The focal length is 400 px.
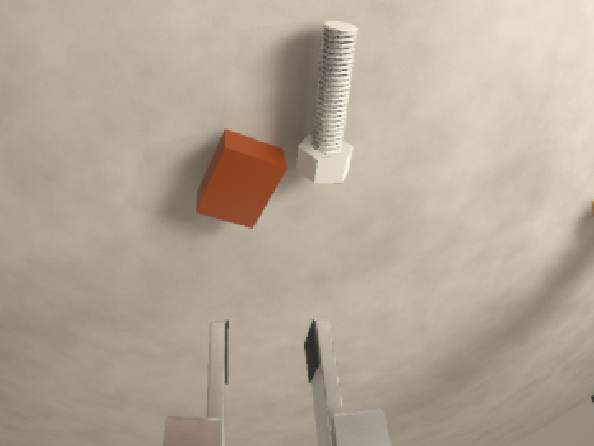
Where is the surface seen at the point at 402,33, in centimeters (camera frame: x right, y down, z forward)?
(5.4, -9.1, 17.6)

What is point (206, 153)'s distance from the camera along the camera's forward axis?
204mm

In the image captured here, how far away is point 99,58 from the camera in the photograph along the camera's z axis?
6.23 inches

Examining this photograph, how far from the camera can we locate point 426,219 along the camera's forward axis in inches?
10.44

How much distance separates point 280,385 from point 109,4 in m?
0.383

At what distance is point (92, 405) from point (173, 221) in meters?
0.335

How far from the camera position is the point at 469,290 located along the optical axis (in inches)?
13.30

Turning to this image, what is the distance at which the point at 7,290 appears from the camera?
0.254 meters

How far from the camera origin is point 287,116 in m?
0.197

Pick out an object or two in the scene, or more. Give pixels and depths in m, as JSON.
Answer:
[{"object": "bolt", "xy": [331, 109], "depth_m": 0.178}, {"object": "block", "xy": [241, 180], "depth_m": 0.196}]

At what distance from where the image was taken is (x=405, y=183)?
0.240 m

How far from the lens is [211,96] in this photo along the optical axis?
183 millimetres

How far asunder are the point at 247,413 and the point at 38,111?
41.5cm

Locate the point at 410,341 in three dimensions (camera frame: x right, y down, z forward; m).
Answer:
(0.116, 0.120, 0.380)
